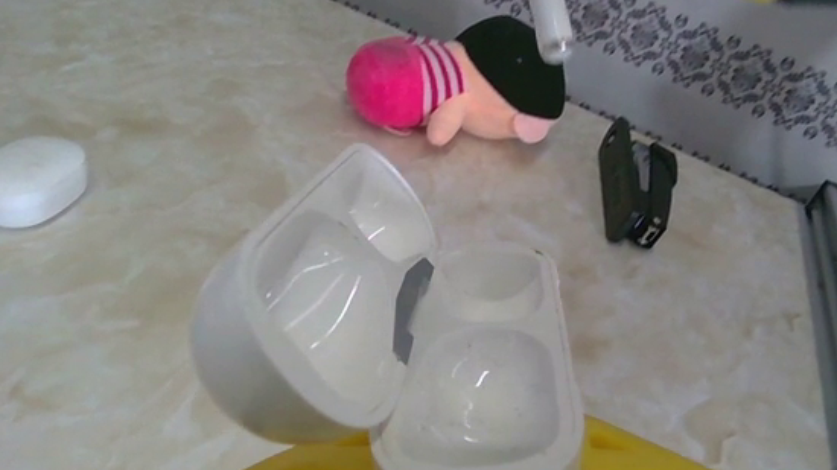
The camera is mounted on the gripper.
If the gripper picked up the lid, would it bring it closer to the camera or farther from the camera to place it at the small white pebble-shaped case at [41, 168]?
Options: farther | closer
farther
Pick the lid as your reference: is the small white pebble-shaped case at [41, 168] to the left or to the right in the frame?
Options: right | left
left
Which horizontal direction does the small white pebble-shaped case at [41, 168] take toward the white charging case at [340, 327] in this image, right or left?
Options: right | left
right
